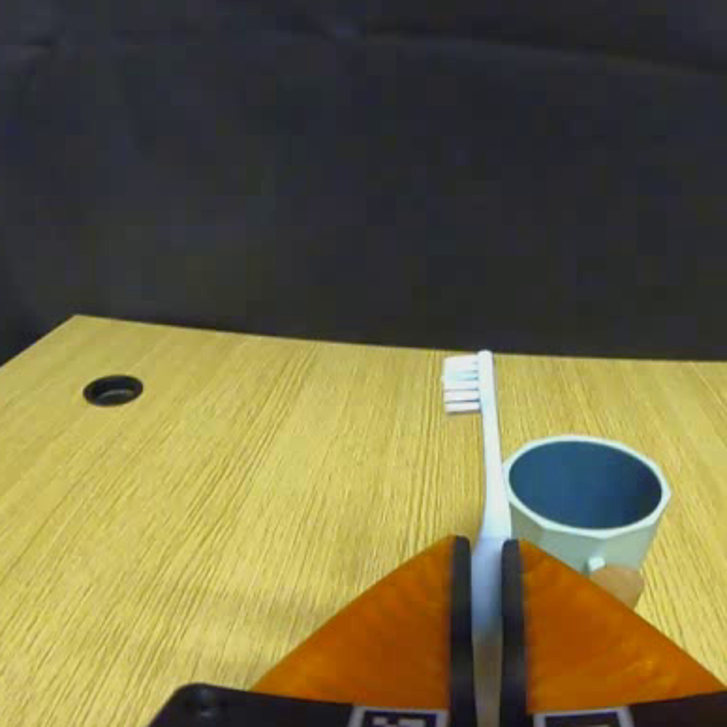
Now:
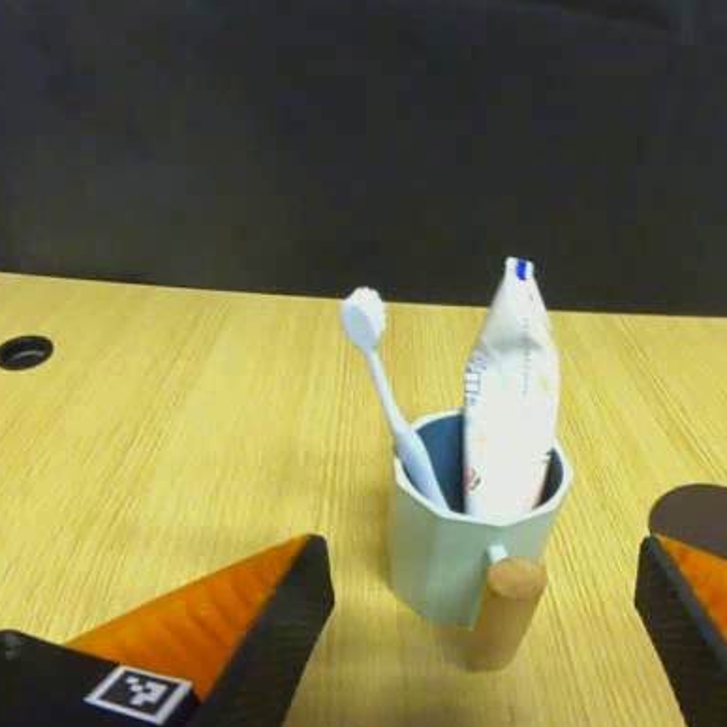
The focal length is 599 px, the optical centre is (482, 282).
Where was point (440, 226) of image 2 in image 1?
[520, 275]
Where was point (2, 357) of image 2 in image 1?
[92, 394]
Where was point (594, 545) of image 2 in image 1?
[675, 577]
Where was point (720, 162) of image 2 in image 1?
out of view
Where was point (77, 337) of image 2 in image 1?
[168, 378]
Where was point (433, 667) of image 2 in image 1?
hidden
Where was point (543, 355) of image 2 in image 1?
moved
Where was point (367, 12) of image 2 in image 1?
[448, 67]
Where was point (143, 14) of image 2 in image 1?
[232, 68]
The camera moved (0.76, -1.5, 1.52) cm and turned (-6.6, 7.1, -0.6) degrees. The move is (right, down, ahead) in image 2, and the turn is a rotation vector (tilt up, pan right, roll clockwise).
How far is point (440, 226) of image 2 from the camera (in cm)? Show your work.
Match in image 1: (520, 275)
Lens distortion: too large to triangulate
Depth by eye ≈ 54.3 cm
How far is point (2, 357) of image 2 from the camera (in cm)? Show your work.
Match in image 1: (92, 394)
Lens distortion: too large to triangulate
Depth by eye ≈ 40.5 cm
